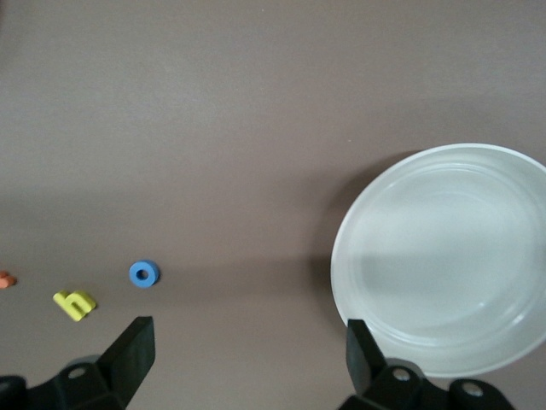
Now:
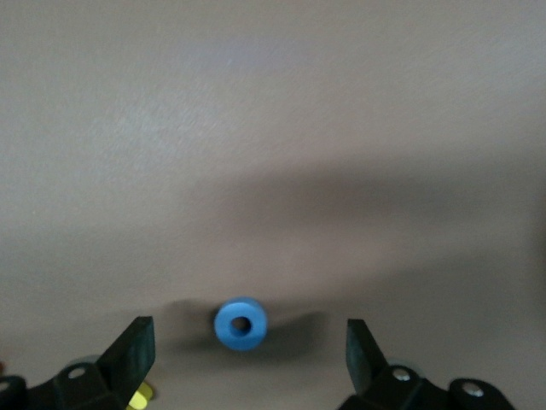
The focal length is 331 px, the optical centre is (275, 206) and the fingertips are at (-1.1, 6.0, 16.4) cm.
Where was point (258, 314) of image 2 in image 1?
[151, 270]
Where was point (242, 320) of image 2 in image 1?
[144, 272]
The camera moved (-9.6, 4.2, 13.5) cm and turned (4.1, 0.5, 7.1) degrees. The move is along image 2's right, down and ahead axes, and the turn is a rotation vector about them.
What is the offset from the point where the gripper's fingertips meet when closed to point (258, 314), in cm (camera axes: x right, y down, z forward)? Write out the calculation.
In image 1: (151, 270)
Lens distortion: small
Without the rotation = (151, 270) rotated by (-4.1, -0.5, -7.1) degrees = (156, 311)
Shift in x = 156 - 258 = -102 px
Pixels from centre = 156 - 275 = -119 px
Depth = (focal length * move right - pixels from centre * move ahead) / shift = (331 * (-9.6) - (-119) * 13.5) / (-102) = (-3177.6 - (-1606.5)) / (-102) = -1571.1 / (-102) = 15.4 cm
Right of the camera = (x - centre x) * depth / focal length = (258 - 275) * 15.4 / 331 = -0.8 cm
Down from the camera = (y - centre y) * depth / focal length = (314 - 206) * 15.4 / 331 = 5.0 cm
Offset = (right, down, depth) - fingertips = (-0.8, 5.0, 15.4) - (-1.1, 6.0, 16.4) = (0.3, -1.0, -1.0) cm
Between the fingers? maybe
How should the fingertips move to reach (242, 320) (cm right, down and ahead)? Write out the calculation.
In image 1: (144, 272)
Lens distortion: small
Without the rotation = (144, 272) rotated by (-4.1, -0.5, -7.1) degrees = (149, 314)
Shift in x = 149 - 242 = -93 px
Pixels from centre = 149 - 275 = -126 px
Depth = (focal length * move right - pixels from centre * move ahead) / shift = (331 * (-9.6) - (-126) * 13.5) / (-93) = (-3177.6 - (-1701)) / (-93) = -1476.6 / (-93) = 15.9 cm
Right of the camera = (x - centre x) * depth / focal length = (242 - 275) * 15.9 / 331 = -1.6 cm
Down from the camera = (y - centre y) * depth / focal length = (320 - 206) * 15.9 / 331 = 5.5 cm
Offset = (right, down, depth) - fingertips = (-1.6, 5.5, 15.9) - (-1.1, 6.0, 16.4) = (-0.5, -0.5, -0.5) cm
Between the fingers? yes
